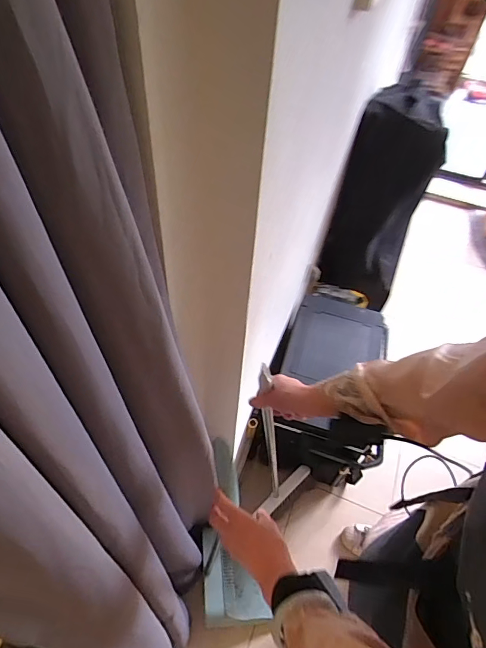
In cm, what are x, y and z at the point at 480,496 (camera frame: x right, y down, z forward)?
(19.4, 14.1, 32.8)

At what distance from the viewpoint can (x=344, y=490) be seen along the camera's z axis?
1285 mm

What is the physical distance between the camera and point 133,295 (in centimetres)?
40.5

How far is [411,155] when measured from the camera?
1370 mm

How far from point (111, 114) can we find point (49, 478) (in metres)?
0.313

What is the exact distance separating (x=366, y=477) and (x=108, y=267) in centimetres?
119.4

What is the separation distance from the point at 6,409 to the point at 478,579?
0.372m

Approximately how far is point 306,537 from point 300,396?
843 millimetres

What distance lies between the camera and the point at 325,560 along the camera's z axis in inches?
47.15

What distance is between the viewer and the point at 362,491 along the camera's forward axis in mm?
1278

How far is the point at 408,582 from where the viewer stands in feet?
1.583

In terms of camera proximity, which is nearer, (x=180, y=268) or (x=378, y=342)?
(x=180, y=268)

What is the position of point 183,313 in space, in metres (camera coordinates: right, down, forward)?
(-0.133, -0.024, 0.910)

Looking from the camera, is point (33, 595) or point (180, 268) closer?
point (33, 595)

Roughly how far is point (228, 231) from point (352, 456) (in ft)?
2.294

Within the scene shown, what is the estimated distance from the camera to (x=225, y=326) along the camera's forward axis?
0.946m

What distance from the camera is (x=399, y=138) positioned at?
1.318 m

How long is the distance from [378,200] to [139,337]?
1.290 m

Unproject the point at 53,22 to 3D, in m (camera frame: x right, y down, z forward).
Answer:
(-0.117, -0.186, 0.249)

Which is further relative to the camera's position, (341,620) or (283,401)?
(283,401)

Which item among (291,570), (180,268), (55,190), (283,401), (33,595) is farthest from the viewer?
(180,268)

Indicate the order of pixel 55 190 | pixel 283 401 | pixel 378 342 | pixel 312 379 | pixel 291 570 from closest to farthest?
1. pixel 55 190
2. pixel 291 570
3. pixel 283 401
4. pixel 312 379
5. pixel 378 342

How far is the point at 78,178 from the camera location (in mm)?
306
